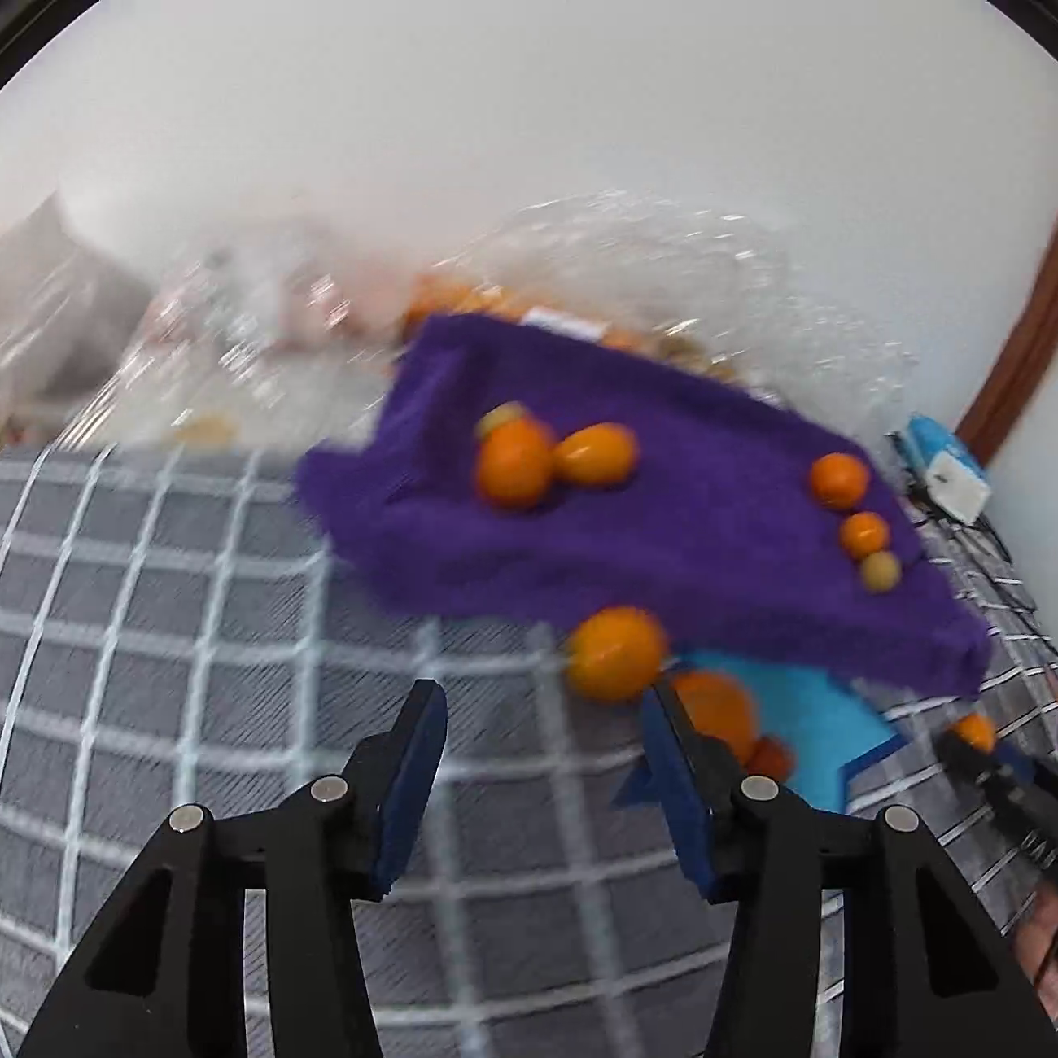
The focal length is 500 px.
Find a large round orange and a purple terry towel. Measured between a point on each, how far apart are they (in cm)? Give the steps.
Large round orange: pixel (617, 648), depth ≈ 16.6 cm
Purple terry towel: pixel (716, 538), depth ≈ 25.6 cm
Offset across the image ≈ 7.9 cm
Depth offset = 25.6 − 16.6 = 9.0 cm
Straight-line distance = √(offset across the image² + depth offset²) = √(7.9² + 9.0²) = 12.0 cm
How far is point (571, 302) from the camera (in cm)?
35.1
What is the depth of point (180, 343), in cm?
20.0
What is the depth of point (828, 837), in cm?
6.4
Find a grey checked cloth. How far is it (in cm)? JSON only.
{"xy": [146, 637], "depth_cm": 14.0}
